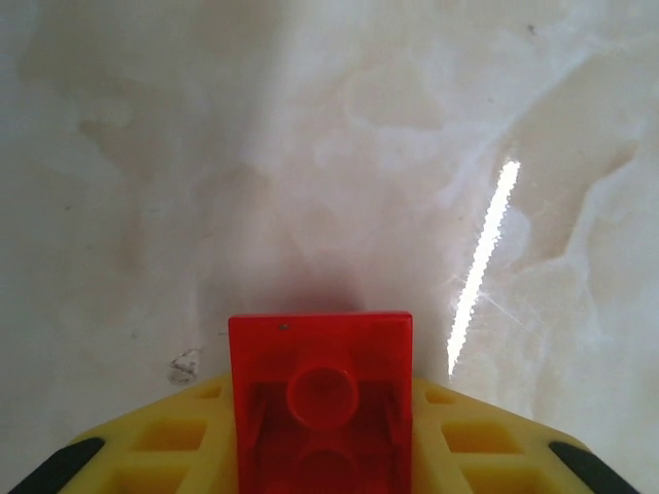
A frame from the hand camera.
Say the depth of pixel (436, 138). 9.0 cm
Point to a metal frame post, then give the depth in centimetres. Metal frame post not found
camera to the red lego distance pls 7.0 cm
